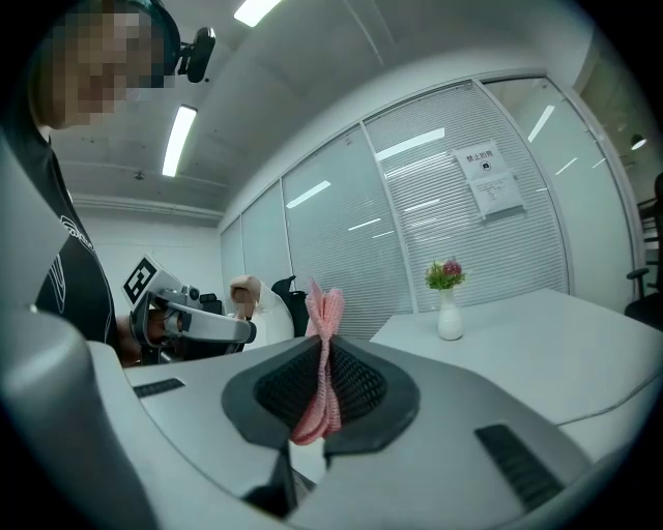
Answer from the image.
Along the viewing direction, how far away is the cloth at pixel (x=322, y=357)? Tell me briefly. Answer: It's 0.10 meters away.
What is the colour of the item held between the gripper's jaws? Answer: The item held between the jaws is pink.
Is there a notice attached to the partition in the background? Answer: Yes, there is.
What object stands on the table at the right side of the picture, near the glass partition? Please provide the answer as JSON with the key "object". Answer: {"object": "vase with flowers"}
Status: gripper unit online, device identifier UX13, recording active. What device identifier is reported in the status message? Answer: UX13
